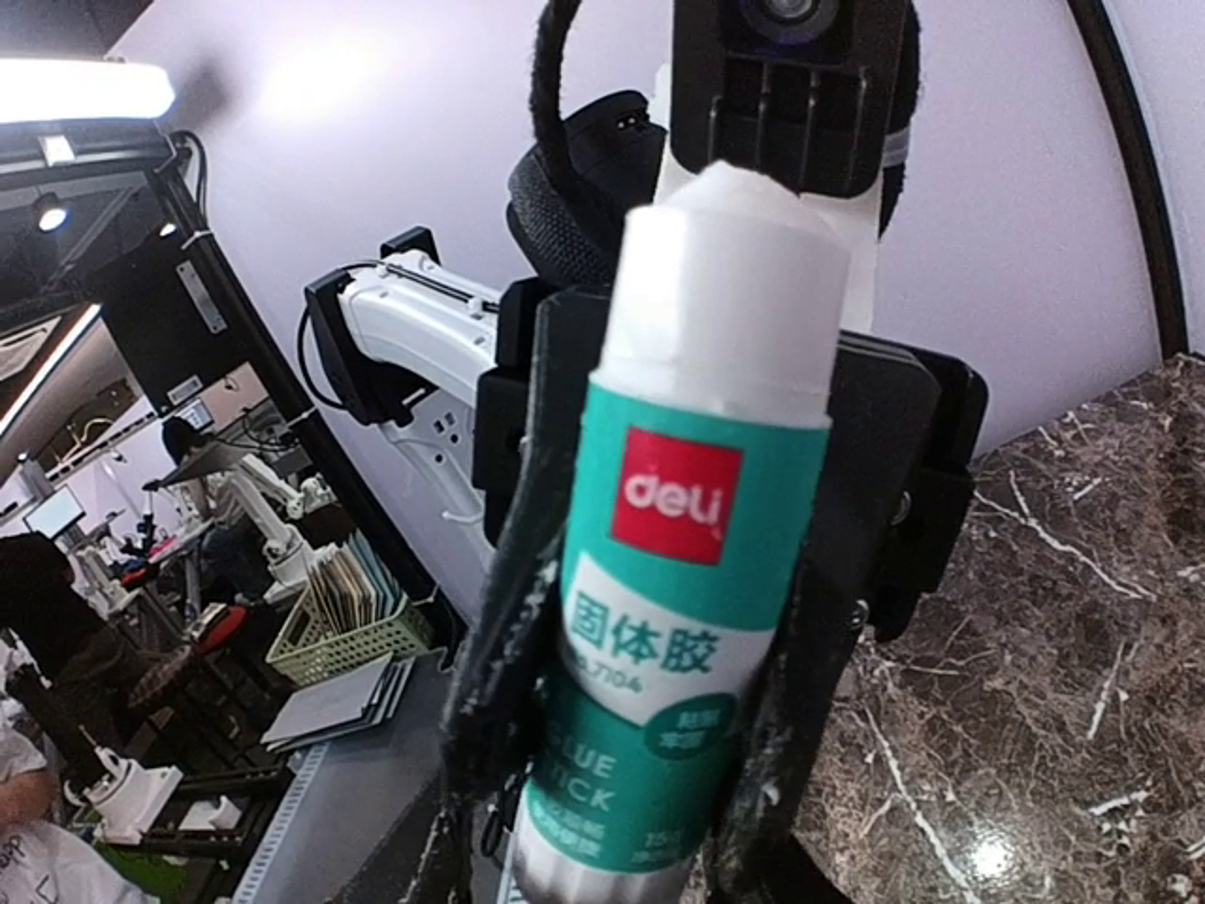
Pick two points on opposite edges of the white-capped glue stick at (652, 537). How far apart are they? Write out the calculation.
Actual span ≈ 2.2 cm
Edges: (569, 523), (794, 562)
Span in the image = √((794 − 569)² + (562 − 523)²) = 228 px
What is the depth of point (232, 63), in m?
0.558
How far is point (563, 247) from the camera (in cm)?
19.9
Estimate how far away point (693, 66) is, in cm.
8.7
